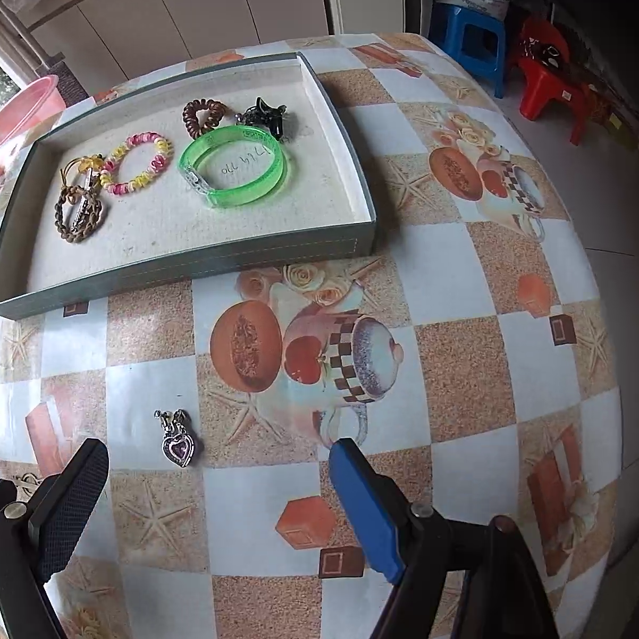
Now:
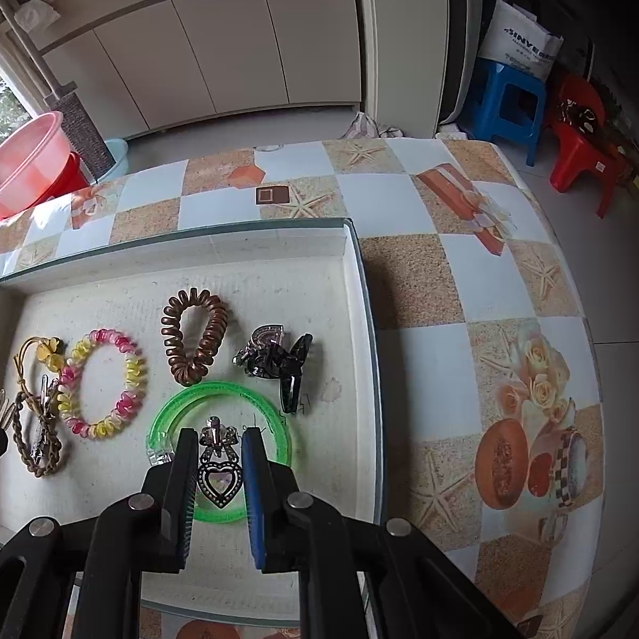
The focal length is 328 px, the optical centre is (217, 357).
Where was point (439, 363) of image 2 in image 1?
[380, 119]
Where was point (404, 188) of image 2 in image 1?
[343, 52]
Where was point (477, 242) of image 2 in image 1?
[400, 72]
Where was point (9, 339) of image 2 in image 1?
[47, 183]
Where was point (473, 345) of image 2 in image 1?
[404, 113]
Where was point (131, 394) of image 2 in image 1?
[163, 155]
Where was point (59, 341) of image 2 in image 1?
[98, 155]
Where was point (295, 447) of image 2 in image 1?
[288, 157]
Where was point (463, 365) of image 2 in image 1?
[400, 120]
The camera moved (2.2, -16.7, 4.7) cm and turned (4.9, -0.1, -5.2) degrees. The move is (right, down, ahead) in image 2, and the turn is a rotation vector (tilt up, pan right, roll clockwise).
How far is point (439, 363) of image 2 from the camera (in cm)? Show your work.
Same point in image 1: (380, 119)
Lens distortion: too large to triangulate
Depth by eye ≈ 15.7 cm
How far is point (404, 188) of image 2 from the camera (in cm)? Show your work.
Same point in image 1: (343, 52)
Lens distortion: too large to triangulate
Depth by eye ≈ 19.6 cm
